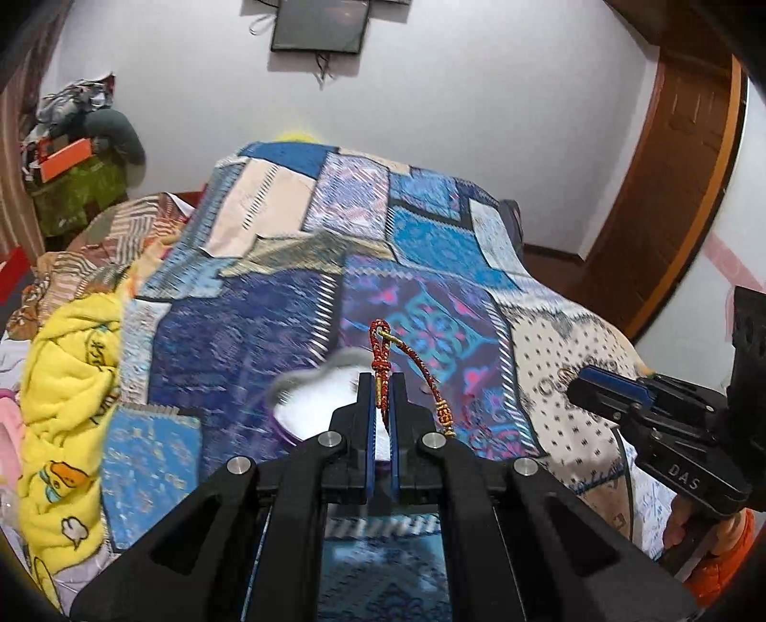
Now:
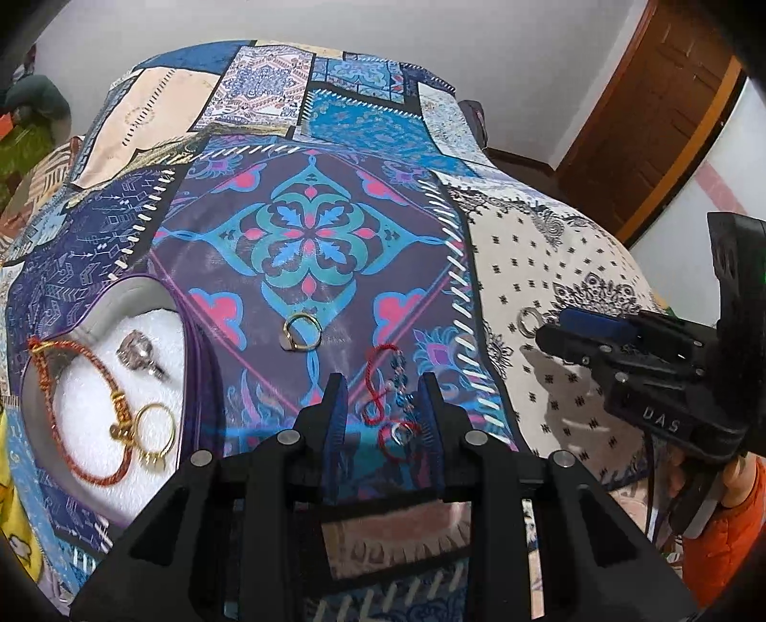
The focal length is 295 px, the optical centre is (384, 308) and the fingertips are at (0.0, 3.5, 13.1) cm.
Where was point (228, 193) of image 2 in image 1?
[382, 304]
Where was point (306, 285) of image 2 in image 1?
[431, 362]
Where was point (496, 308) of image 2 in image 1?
[526, 378]
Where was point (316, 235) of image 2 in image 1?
[435, 335]
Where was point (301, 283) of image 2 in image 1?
[429, 361]
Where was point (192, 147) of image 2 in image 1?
[337, 261]
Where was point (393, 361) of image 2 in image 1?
[474, 403]
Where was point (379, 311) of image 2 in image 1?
[466, 377]
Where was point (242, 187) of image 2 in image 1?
[389, 301]
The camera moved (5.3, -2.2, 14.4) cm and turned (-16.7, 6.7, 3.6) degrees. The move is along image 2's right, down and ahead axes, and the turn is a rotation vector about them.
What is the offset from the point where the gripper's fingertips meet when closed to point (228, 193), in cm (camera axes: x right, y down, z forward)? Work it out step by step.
In image 1: (382, 304)
Lens distortion: too large to triangulate
Depth ~ 15.3 cm
Right of the camera ~ -9.6 cm
Down from the camera ~ -7.1 cm
From the fingertips = (right, down, depth) - fingertips = (-9.6, -7.1, 15.3) - (0.0, 3.5, 13.1) = (-9.6, -10.6, 2.2) cm
Between the fingers? no
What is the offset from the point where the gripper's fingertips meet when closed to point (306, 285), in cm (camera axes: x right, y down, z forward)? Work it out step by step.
In image 1: (431, 362)
Lens distortion: small
Corrected for the turn = (431, 362) rotated by (16.7, -6.7, -3.6) degrees = (396, 273)
Shift in x = 396 - 306 = 90 px
Pixels from centre = 396 - 384 = 12 px
Depth = (focal length * move right - pixels from centre * move ahead) / shift = (295 * 5.3 - 12 * 14.4) / 90 = (1563.5 - 172.8) / 90 = 1390.7 / 90 = 15.5 cm
Right of the camera = (x - centre x) * depth / focal length = (306 - 384) * 15.5 / 295 = -4.1 cm
Down from the camera = (y - centre y) * depth / focal length = (285 - 308) * 15.5 / 295 = -1.2 cm
From the fingertips = (right, down, depth) - fingertips = (-4.1, -1.2, 15.5) - (0.0, 3.5, 13.1) = (-4.1, -4.7, 2.4) cm
Between the fingers? no
